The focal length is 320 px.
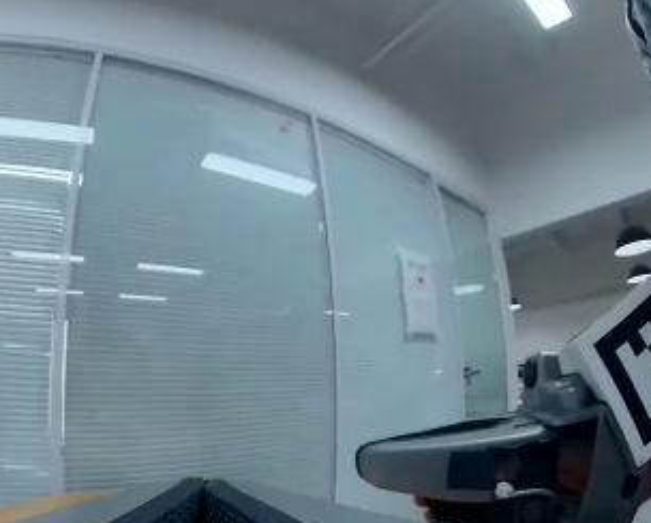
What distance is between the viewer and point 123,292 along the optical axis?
84.7cm

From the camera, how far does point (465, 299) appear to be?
2321 mm

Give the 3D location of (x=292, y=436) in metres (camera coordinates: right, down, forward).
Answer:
(-0.090, 0.649, 1.119)

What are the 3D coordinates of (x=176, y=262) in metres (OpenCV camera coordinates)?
(-0.483, -0.008, 0.999)

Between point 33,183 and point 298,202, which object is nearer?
point 33,183

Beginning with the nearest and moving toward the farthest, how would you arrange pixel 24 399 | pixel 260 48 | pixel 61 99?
pixel 24 399, pixel 61 99, pixel 260 48

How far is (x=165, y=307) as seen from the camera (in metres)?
0.930

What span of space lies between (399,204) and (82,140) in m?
1.681

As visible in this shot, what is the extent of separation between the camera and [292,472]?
107.6 centimetres

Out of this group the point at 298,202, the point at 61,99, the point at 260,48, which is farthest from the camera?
the point at 260,48

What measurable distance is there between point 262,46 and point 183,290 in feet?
4.885

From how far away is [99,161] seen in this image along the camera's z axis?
0.912m

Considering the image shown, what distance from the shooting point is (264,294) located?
1.203 meters

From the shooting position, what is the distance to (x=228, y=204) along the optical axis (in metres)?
1.211

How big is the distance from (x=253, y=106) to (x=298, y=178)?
41.0 cm

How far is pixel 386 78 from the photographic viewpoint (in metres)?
2.418

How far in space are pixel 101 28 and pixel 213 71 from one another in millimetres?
538

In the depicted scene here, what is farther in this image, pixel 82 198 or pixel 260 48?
pixel 260 48

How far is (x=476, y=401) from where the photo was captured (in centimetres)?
216.1

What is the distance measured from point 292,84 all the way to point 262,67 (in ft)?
0.607

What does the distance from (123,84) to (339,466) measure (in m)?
1.803

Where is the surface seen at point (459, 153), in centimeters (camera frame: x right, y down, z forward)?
(118.9, -93.8, 296.7)

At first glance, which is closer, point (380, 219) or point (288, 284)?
point (288, 284)
